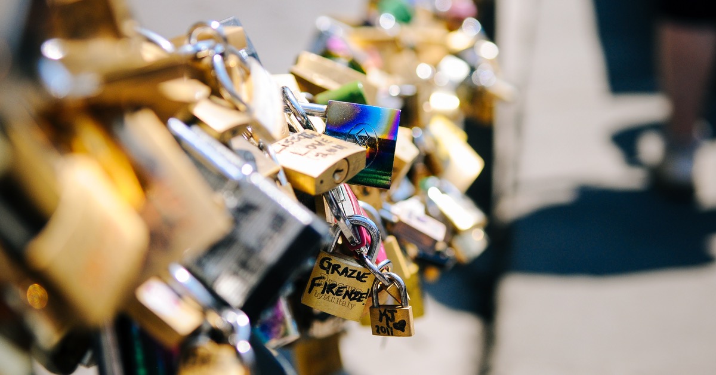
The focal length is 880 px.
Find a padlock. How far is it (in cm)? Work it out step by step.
Position in the image: (253, 229)
Edges: (197, 126), (277, 297)
Apparent span = sqrt((277 - 197)**2 + (297 - 126)**2) = 189 px
Actual span ~ 6.4 cm
Depth = focal length * actual span / apparent span = 880 * 6.4 / 189 = 29.8 cm
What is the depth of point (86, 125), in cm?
27.7
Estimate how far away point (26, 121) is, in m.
0.268
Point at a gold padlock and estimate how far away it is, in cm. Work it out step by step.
Position in the image: (89, 243)
Edges: (83, 157), (96, 325)
Apparent span = sqrt((96 - 83)**2 + (325 - 157)**2) = 169 px
Actual span ~ 5.1 cm
Depth = focal length * actual span / apparent span = 880 * 5.1 / 169 = 26.6 cm
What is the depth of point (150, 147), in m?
0.278
